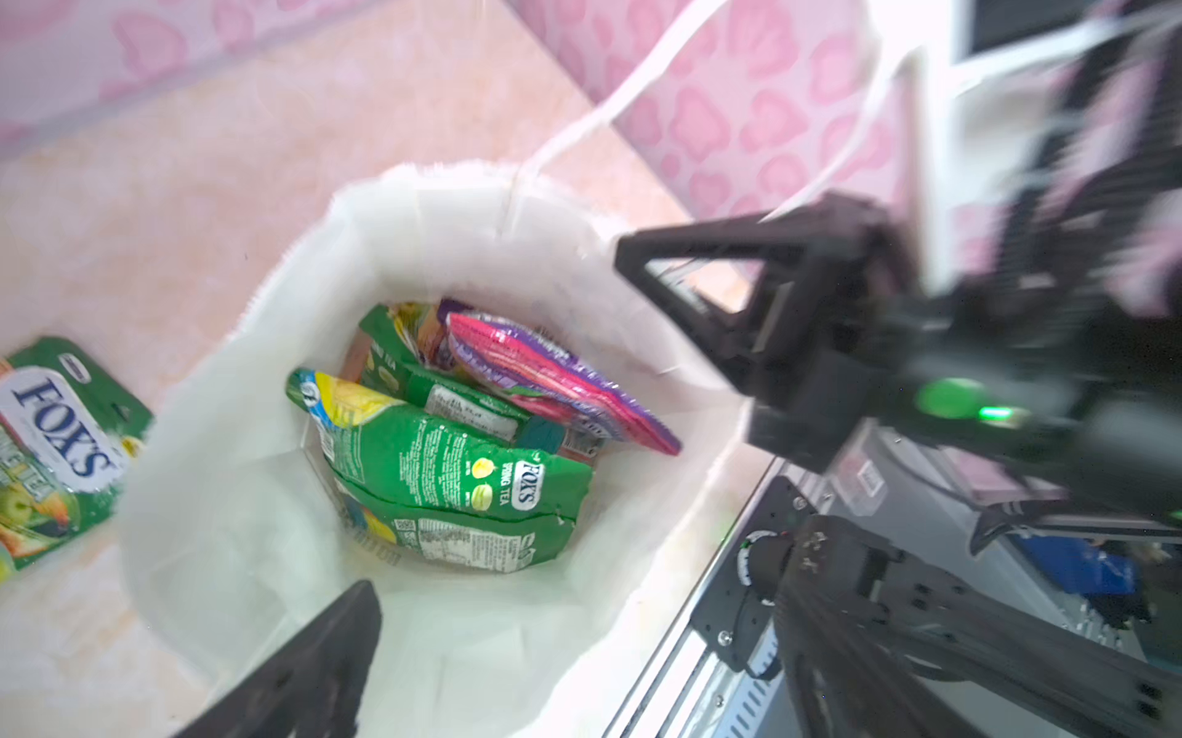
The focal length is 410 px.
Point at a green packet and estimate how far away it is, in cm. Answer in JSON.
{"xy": [416, 467], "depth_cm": 21.7}
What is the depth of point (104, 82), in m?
0.391
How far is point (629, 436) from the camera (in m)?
0.219
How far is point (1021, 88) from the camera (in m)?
0.111
